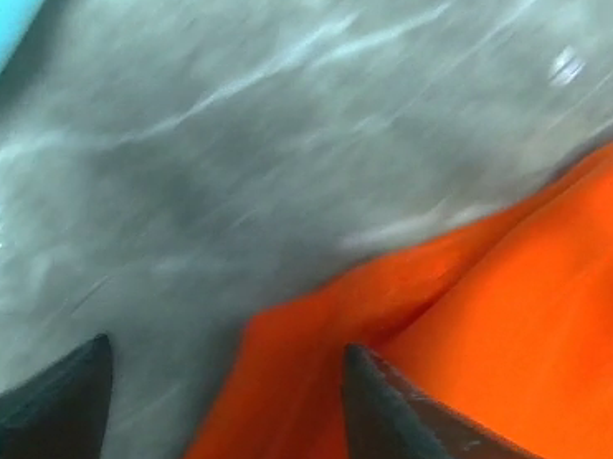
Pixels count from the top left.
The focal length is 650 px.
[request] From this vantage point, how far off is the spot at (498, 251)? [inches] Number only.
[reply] 6.3
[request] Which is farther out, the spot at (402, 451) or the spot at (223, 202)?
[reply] spot at (223, 202)
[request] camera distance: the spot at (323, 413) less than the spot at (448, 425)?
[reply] no
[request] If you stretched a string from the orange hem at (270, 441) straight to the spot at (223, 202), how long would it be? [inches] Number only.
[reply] 2.4
